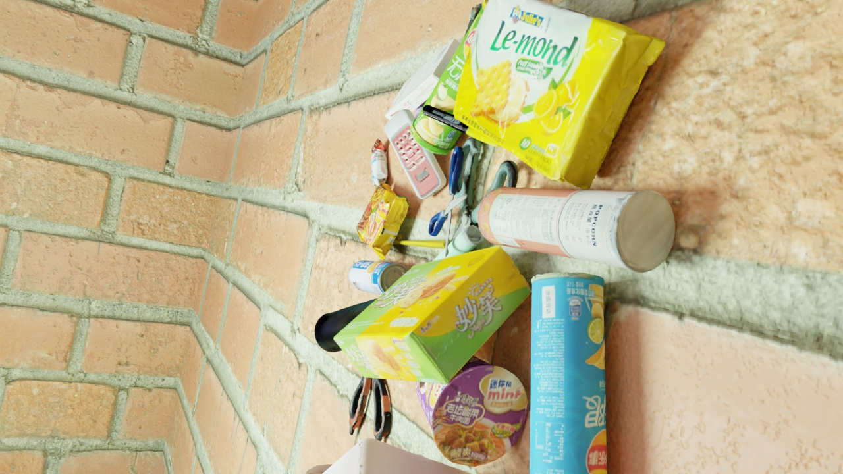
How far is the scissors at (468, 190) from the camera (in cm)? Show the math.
Edges: (475, 139), (475, 225)
Physical size across the line of sight ≈ 11.2 cm
Size in the image = 225 - 139 = 86 px
Focal length ≈ 600 px
Depth = focal length × physical size / size in the image = 600 × 11.2 / 86 = 78.1 cm
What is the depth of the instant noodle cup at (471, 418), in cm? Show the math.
Edges: (432, 432), (525, 389)
Physical size across the line of sight ≈ 11.5 cm
Size in the image = √((525 - 432)² + (432 - 389)²) = 102 px
Depth = focal length × physical size / size in the image = 600 × 11.5 / 102 = 67.6 cm
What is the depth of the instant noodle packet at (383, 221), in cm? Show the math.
Edges: (405, 197), (376, 254)
Physical size across the line of sight ≈ 10.5 cm
Size in the image = √((405 - 376)² + (254 - 197)²) = 64 px
Depth = focal length × physical size / size in the image = 600 × 10.5 / 64 = 98.4 cm
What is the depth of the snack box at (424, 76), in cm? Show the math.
Edges: (458, 40), (386, 118)
Physical size across the line of sight ≈ 16.8 cm
Size in the image = √((458 - 386)² + (118 - 40)²) = 106 px
Depth = focal length × physical size / size in the image = 600 × 16.8 / 106 = 95.1 cm
